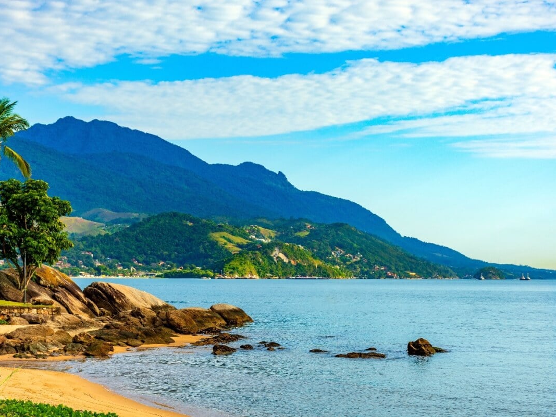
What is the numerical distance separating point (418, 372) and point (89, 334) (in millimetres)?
25533

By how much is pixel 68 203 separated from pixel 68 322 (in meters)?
14.7

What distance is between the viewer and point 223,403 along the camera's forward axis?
2838cm

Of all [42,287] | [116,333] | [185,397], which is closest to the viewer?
[185,397]

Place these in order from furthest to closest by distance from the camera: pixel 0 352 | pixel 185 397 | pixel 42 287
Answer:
pixel 42 287
pixel 0 352
pixel 185 397

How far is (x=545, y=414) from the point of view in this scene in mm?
28435

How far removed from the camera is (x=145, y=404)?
26925mm

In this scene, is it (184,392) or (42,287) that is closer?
(184,392)

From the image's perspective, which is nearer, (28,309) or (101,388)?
(101,388)

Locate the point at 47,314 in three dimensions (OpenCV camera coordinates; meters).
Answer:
(-22.15, 10.15, 54.92)

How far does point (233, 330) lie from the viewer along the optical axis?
64869mm

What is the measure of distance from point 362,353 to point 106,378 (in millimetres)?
21834

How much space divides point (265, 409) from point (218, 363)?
1378 centimetres

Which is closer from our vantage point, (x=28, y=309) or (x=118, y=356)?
(x=118, y=356)

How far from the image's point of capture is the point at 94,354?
4071 cm

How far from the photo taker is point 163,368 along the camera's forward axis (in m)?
37.5

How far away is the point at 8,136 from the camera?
55333mm

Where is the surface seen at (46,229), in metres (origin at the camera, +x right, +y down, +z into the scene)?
(-23.19, 2.06, 57.25)

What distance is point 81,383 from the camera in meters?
29.6

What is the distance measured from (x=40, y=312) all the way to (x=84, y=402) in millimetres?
33430

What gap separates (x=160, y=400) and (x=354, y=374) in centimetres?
1441

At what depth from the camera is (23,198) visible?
2217 inches

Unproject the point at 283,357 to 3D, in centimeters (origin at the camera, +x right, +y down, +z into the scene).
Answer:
(45, 1167, 4492)
